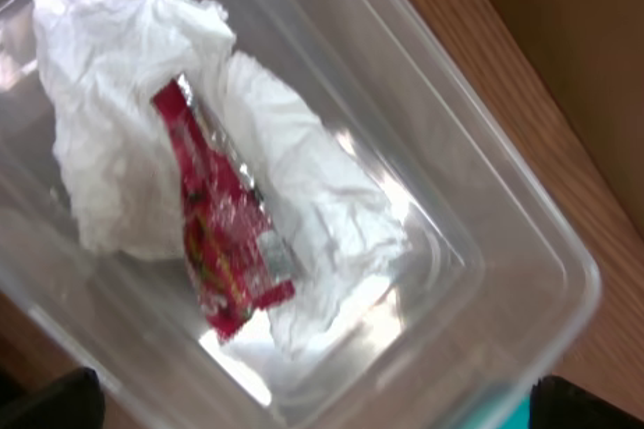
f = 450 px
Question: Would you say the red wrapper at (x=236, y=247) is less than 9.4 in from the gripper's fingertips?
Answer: Yes

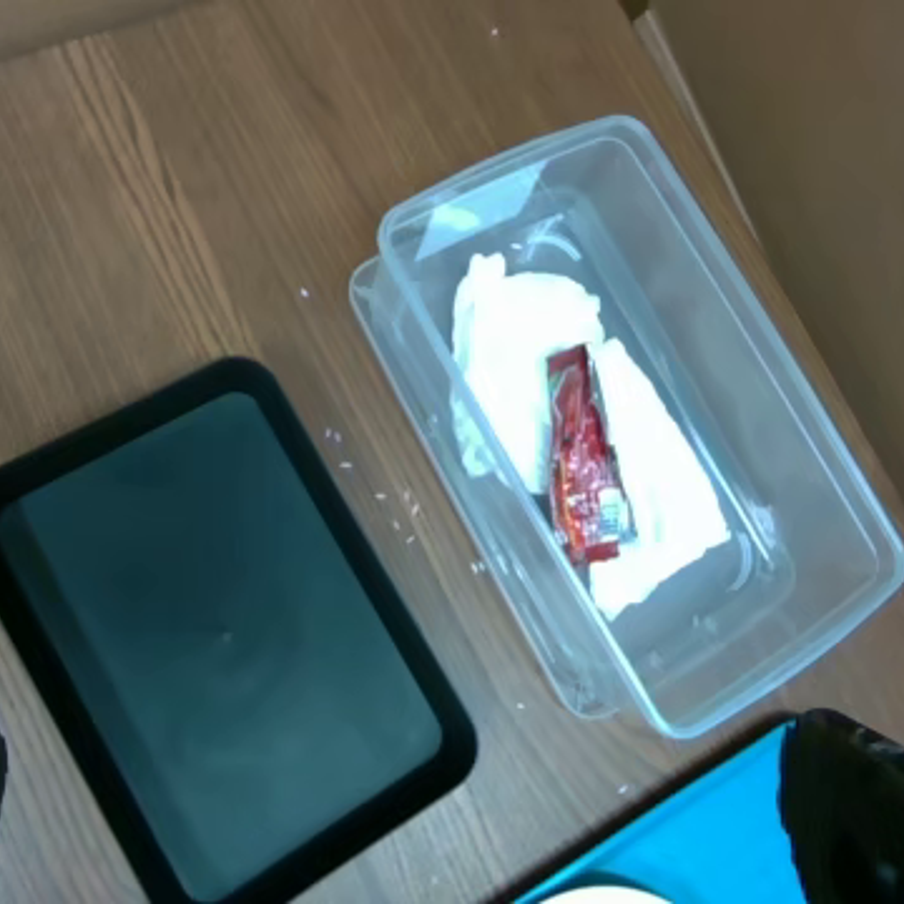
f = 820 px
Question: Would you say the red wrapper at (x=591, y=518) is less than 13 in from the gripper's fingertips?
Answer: No

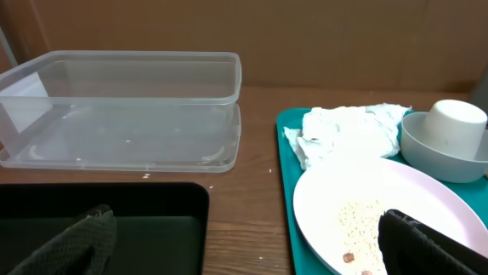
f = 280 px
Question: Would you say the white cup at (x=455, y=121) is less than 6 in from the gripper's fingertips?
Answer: No

